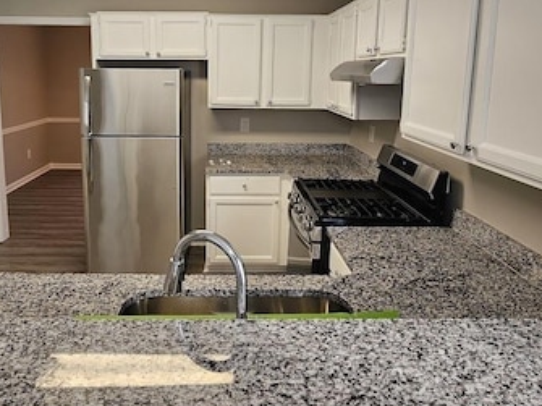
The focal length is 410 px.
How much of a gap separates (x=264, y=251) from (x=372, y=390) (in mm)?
2614

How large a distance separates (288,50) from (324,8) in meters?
0.60

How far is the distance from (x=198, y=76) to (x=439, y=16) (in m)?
2.45

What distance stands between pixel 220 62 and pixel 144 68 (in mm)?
621

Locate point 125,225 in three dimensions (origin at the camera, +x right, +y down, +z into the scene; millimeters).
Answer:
(-1183, 159, 3257)

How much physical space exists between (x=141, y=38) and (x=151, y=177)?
1152mm

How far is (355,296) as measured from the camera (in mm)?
1488

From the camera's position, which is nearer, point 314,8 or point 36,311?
point 36,311

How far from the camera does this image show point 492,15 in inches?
49.3

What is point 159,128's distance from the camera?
3.09m

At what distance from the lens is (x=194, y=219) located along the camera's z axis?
155 inches

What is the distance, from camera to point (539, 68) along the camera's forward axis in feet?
3.62

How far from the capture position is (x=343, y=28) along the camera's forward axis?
2.76 meters

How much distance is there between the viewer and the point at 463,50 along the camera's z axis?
1.39 m

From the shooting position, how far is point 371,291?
1529 mm

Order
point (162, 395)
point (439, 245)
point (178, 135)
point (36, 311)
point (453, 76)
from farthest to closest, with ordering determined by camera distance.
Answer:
point (178, 135) → point (439, 245) → point (453, 76) → point (36, 311) → point (162, 395)

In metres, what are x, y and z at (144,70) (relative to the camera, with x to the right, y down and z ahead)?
(-0.98, -1.03, 2.96)

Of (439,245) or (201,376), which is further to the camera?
(439,245)

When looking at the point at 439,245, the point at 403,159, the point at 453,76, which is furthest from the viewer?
the point at 403,159

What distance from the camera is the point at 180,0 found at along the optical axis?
329cm

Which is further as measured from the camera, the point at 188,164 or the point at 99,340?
the point at 188,164

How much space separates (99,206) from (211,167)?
0.94 m

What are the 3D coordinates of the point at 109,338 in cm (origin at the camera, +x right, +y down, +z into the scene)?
(-32, 25, 82)
